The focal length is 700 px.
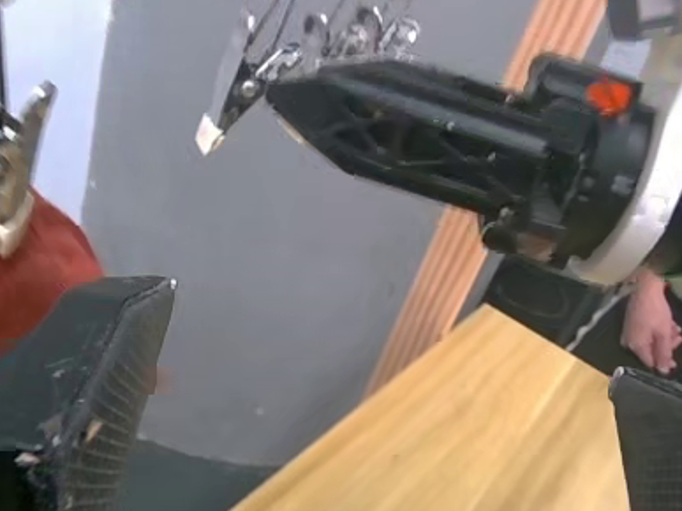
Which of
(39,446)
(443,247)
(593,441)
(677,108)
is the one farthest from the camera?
(443,247)

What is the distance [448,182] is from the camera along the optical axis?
0.603 feet

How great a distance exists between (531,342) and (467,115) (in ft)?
1.516

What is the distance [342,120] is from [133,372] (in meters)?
0.109

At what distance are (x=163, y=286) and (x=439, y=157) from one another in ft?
0.339

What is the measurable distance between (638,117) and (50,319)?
0.161 meters

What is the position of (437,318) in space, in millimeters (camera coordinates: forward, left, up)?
(694, -97, -64)

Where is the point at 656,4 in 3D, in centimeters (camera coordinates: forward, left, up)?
(17.3, -7.7, 6.1)

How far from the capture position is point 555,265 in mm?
201

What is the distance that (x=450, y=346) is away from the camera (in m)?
0.580

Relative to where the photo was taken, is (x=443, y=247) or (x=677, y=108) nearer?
(x=677, y=108)

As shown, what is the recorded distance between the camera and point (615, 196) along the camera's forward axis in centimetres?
18.4

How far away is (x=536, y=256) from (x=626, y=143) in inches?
1.51

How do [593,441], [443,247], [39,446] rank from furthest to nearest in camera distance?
[443,247] → [593,441] → [39,446]

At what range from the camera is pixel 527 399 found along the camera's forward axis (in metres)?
0.521

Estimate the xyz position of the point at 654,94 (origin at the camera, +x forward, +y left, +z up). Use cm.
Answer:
(18.6, -8.4, 4.3)

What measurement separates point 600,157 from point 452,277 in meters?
0.485

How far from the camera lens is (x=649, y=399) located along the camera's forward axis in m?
0.094

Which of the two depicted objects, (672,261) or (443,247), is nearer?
(672,261)

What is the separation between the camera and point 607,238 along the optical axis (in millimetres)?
191

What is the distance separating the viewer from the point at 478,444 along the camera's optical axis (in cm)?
46.5

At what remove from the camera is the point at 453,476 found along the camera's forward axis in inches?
17.00
